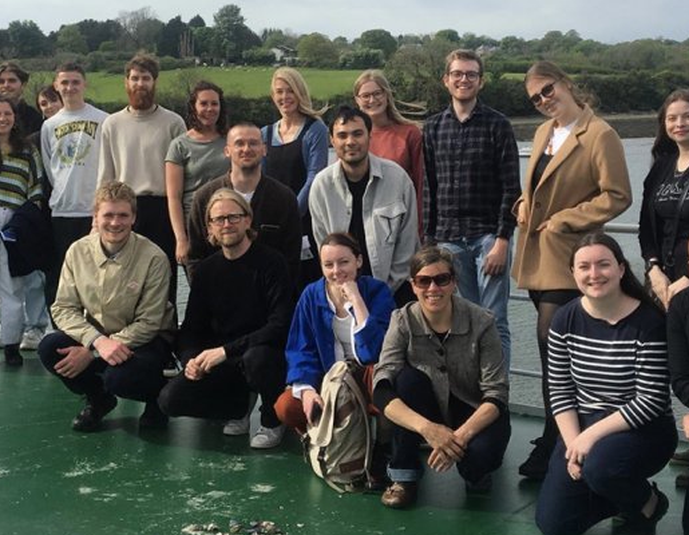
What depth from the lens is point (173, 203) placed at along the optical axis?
5213 millimetres

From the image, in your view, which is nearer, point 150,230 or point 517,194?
point 517,194

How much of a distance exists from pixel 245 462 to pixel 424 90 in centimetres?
203

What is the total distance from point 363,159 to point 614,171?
3.28ft

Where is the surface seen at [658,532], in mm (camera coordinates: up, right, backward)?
(-846, 1002, -3710)

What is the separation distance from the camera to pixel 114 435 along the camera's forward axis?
4.85 metres

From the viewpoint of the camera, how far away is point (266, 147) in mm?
5159

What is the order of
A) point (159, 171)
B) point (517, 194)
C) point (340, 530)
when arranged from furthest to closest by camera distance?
point (159, 171) → point (517, 194) → point (340, 530)

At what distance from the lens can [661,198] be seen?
4.05 meters

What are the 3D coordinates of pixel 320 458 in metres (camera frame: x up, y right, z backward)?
(-0.69, -0.09, -4.19)

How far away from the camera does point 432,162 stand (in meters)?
4.70

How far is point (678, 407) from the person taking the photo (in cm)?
1337

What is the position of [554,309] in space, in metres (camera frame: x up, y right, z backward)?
(-0.15, 0.76, -4.22)

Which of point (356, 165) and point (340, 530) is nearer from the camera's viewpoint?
point (340, 530)

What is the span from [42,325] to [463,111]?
3.10 meters

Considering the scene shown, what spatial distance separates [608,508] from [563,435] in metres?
0.26

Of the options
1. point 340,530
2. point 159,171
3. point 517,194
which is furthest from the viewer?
point 159,171

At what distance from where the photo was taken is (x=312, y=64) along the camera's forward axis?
7.32 meters

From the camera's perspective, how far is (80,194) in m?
5.78

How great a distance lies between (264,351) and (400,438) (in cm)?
81

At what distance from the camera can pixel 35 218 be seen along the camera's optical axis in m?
5.86

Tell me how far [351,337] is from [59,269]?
228cm

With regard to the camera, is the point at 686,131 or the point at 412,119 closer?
the point at 686,131
